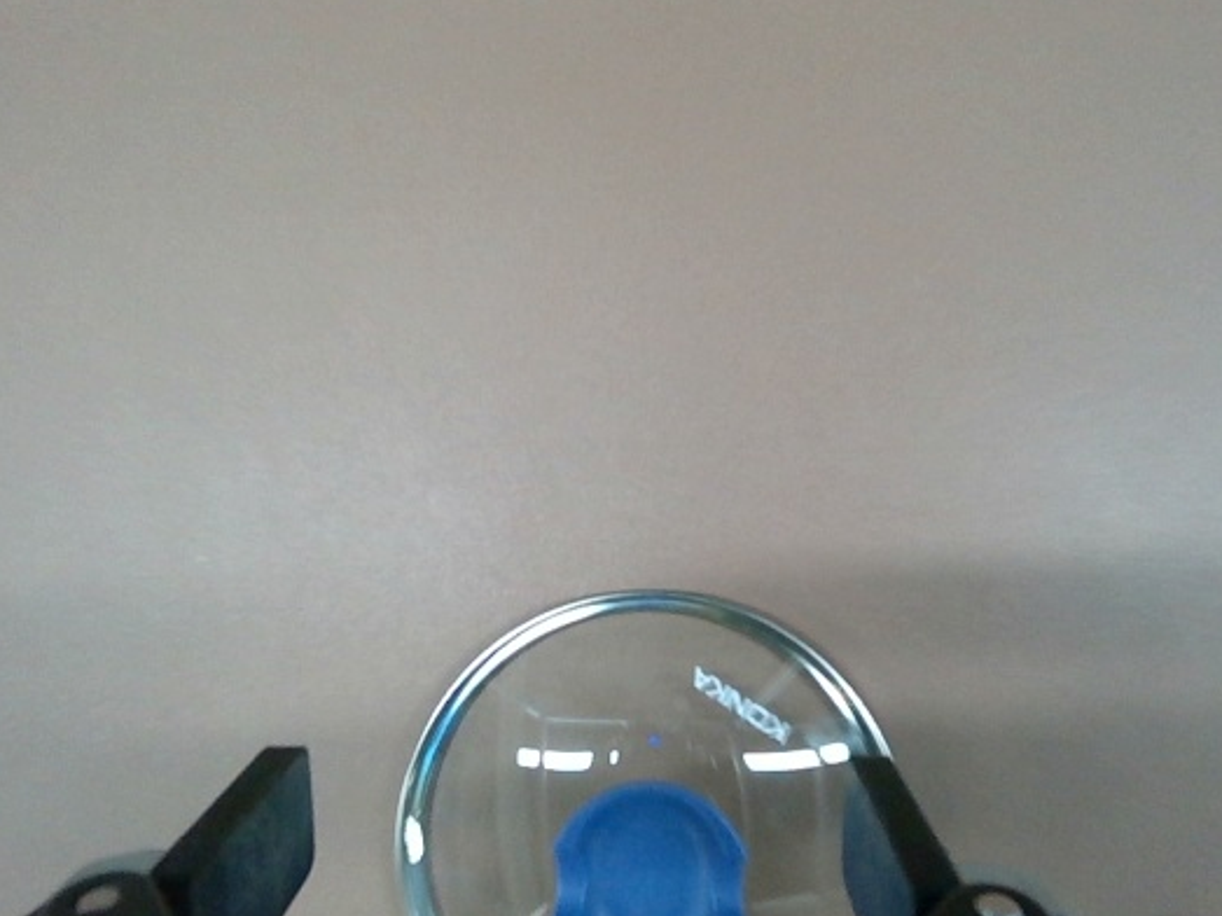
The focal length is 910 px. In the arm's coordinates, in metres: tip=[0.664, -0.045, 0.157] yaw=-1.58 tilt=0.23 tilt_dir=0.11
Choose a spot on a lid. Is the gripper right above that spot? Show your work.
Lid: at (625, 809)
Going straight down, the gripper lands at: (620, 703)
Gap right in the picture: about 0.003 m
Gap up in the picture: about -0.023 m
Picture right, in the arm's axes = (cos(yaw), sin(yaw)) = (cos(-1.58), sin(-1.58)) = (-0.009, -1.000)
Picture up, in the arm's axes = (-sin(yaw), cos(yaw)) = (1.000, -0.009)
Move = gap right * picture right + gap up * picture up = 0.003 * (-0.009, -1.000) + (-0.023) * (1.000, -0.009) = (-0.023, -0.003) m
New position = tip + move = (0.664, -0.045) + (-0.023, -0.003) = (0.641, -0.048) m
Length of the move = sqrt((-0.023)^2 + (-0.003)^2) = 0.023 m
Lined up (within 0.02 m)? 0.023 >= 0.02, so no
